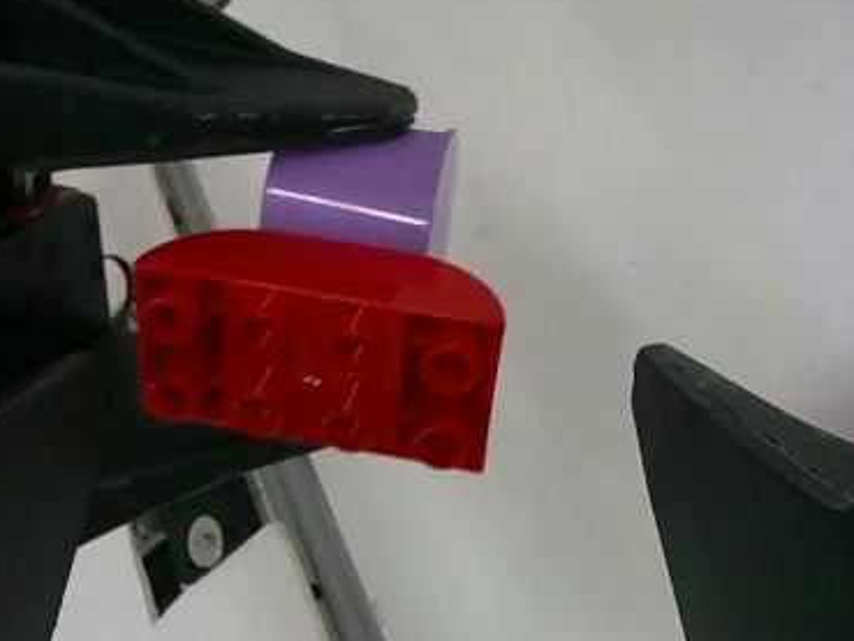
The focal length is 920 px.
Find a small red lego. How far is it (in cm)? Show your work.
Location: (290, 336)
Opposite edges: (138, 310), (496, 372)
Apparent size = √((496 - 138)² + (372 - 310)²) = 363 px
Physical size ≈ 6.1 cm
Depth = focal length × physical size / apparent size = 920 × 6.1 / 363 = 15.5 cm
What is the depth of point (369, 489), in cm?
48.6
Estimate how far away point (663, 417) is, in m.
0.132
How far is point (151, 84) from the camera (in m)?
0.165
